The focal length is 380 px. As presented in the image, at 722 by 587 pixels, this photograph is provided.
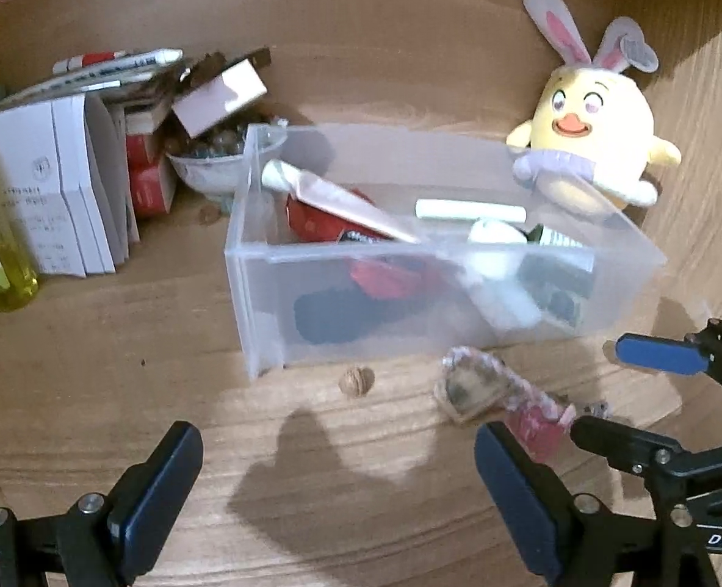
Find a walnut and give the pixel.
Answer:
(356, 382)

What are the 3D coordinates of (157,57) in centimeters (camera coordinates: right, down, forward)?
(-13.8, -17.0, 19.6)

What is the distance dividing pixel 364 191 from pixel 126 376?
0.221m

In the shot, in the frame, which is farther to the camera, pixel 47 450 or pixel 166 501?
pixel 47 450

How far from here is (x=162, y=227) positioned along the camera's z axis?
277 millimetres

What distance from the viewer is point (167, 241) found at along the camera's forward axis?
263 millimetres

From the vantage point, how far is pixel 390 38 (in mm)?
321

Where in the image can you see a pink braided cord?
(529,400)

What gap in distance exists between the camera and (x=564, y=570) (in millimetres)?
50

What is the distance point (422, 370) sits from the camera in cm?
19.6

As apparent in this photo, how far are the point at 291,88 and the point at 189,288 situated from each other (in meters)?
0.233

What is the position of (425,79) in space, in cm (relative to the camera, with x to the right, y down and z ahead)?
(7.3, -23.6, 36.1)

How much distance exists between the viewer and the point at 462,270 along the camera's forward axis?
0.160 meters

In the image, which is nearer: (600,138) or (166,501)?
(166,501)

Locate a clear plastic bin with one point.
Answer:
[620, 290]

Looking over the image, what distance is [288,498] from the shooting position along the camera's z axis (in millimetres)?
137

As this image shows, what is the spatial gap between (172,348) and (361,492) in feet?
0.419

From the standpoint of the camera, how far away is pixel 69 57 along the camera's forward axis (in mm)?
223

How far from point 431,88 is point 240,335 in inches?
13.87

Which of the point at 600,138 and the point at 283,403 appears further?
the point at 600,138
